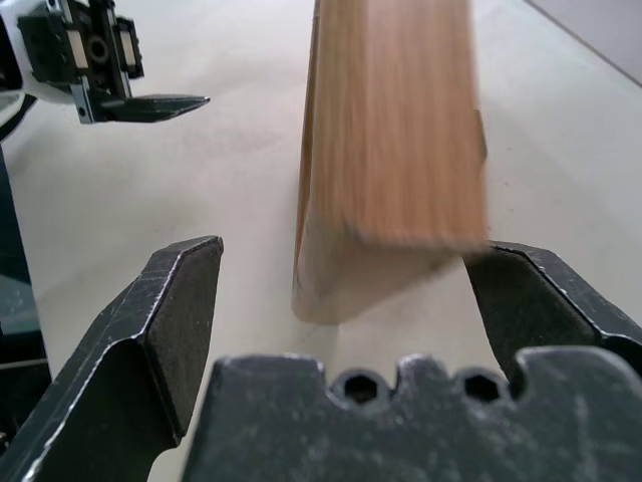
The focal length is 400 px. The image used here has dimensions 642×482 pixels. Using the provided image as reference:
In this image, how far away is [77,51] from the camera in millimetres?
190

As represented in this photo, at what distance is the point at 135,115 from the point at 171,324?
0.182m

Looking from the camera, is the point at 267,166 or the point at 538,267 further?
the point at 267,166

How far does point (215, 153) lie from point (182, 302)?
22.2 cm

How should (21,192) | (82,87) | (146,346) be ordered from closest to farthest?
(146,346), (82,87), (21,192)

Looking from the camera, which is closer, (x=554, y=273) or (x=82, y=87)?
(x=554, y=273)

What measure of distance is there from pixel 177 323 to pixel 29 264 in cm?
25.2

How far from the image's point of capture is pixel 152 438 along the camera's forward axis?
63 millimetres

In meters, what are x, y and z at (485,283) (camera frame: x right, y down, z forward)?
(0.039, 0.010, 0.090)

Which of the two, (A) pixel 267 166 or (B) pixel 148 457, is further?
(A) pixel 267 166

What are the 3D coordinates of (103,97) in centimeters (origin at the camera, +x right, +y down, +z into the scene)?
(-11.1, -7.5, 20.6)

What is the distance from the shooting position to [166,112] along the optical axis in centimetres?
21.5

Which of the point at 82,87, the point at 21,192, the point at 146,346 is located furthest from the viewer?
the point at 21,192

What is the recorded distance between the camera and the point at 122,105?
0.208 m

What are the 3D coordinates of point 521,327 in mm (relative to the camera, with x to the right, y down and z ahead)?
(40, 17, 77)

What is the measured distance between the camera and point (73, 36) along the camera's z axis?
187 mm

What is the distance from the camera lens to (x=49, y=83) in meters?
0.198

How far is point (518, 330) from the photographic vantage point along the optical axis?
3.09 inches

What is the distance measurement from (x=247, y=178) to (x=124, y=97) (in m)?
0.084

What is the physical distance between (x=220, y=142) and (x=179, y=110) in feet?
0.201

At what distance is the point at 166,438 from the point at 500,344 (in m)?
0.069

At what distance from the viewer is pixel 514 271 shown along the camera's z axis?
0.079 metres

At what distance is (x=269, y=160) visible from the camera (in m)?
0.263
